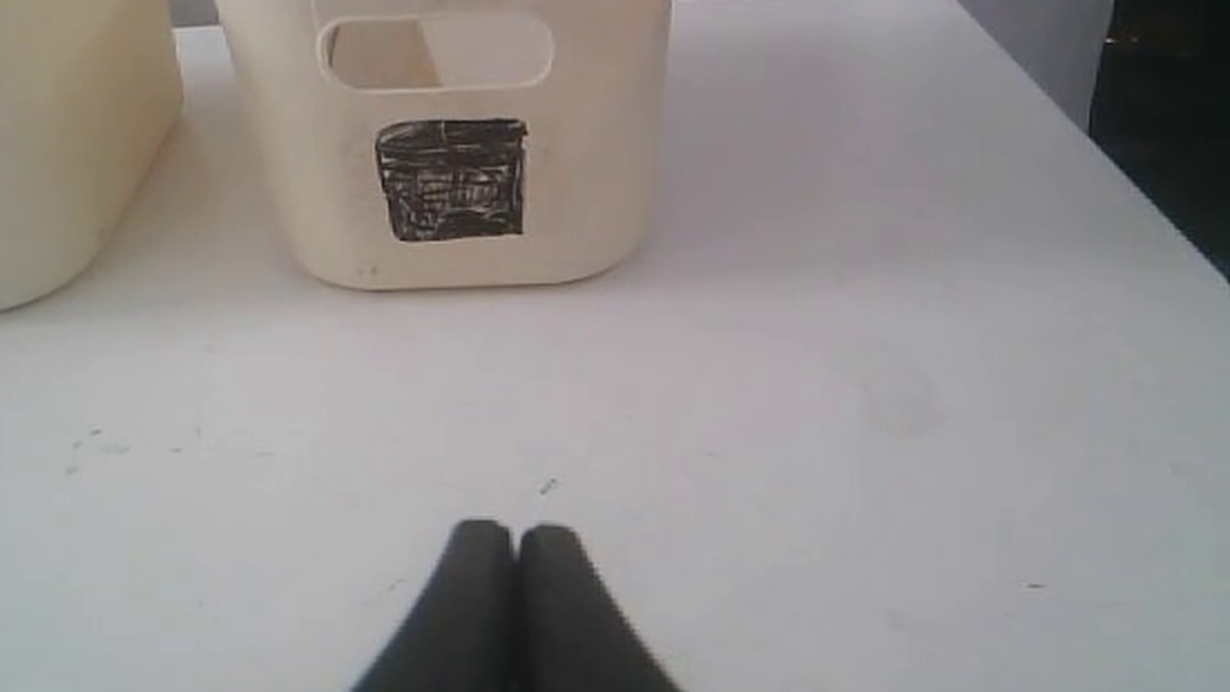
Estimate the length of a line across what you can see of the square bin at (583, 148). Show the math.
Real size ≈ 15.4 cm
Edges: (231, 51), (666, 51)
Apparent size = 666 - 231 = 435 px
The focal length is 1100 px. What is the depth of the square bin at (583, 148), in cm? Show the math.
Distance = focal length × real size / apparent size = 1100 × 15.4 / 435 = 38.9 cm
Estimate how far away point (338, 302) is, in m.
0.46
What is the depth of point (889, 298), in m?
0.43
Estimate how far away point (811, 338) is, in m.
0.41
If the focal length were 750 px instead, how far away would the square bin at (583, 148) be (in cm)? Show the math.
Distance = focal length × real size / apparent size = 750 × 15.4 / 435 = 26.6 cm
